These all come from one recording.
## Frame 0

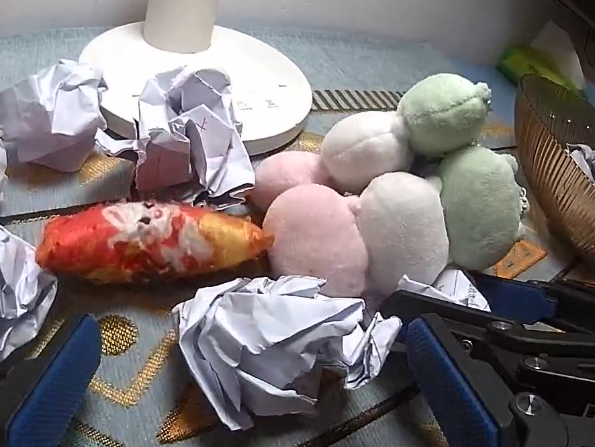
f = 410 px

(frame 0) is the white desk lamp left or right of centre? left
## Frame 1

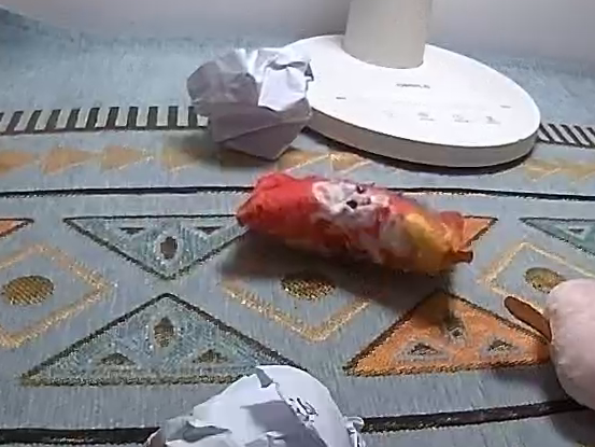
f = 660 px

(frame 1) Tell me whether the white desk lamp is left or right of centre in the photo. right
